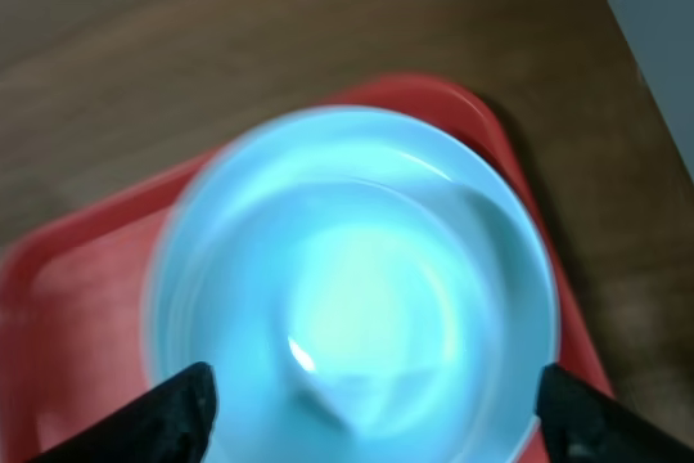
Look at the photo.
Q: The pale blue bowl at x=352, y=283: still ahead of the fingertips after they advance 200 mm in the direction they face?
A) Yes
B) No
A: B)
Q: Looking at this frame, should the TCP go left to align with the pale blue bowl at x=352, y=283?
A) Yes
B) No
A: A)
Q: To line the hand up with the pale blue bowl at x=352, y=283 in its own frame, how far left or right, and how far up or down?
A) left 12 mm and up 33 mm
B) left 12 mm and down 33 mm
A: B)
